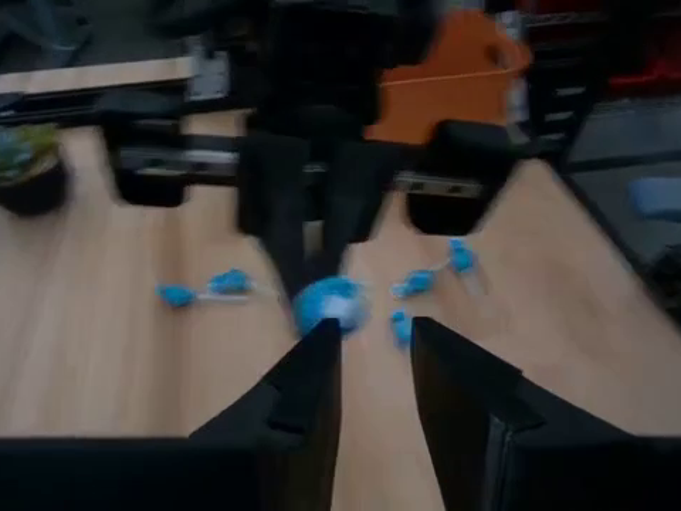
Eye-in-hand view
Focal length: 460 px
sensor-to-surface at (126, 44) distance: 2.54 meters.
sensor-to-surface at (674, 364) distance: 0.41 meters.
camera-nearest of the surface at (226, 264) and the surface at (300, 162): The surface at (300, 162).
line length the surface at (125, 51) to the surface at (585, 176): 2.40 meters.
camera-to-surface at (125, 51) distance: 2.47 meters.
